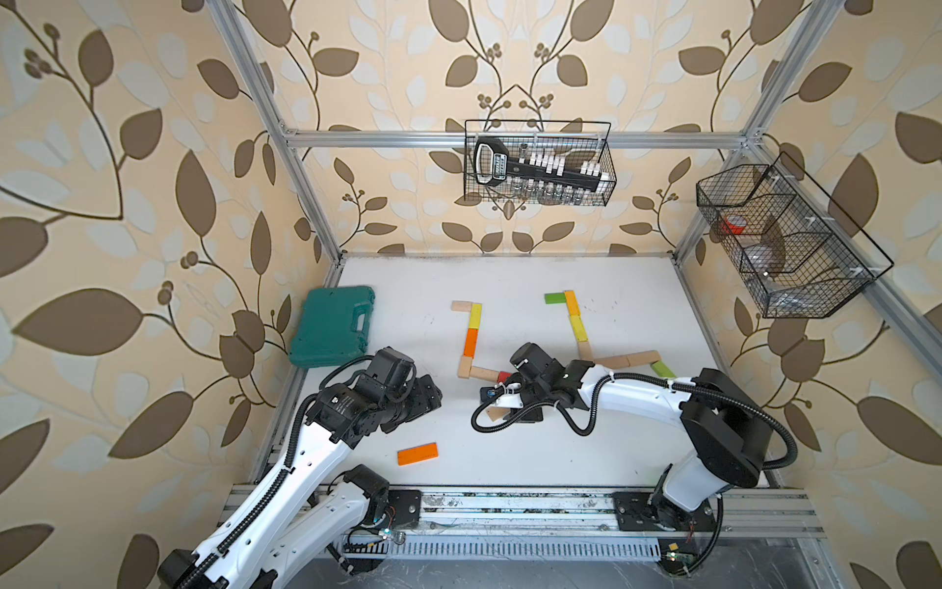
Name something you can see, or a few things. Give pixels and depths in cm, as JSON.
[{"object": "orange block upright", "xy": [469, 347], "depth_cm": 100.6}, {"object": "orange-yellow block", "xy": [571, 298], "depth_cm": 110.1}, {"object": "orange block", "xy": [428, 451], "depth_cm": 83.0}]
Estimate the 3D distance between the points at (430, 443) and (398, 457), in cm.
7.7
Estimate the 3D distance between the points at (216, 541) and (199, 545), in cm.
2.1
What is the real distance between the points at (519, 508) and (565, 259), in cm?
75.0
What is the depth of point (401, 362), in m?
0.577
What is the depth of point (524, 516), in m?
0.750
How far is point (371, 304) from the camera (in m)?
1.066
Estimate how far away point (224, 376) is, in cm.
75.8
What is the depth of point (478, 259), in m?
1.230
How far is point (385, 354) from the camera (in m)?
0.564
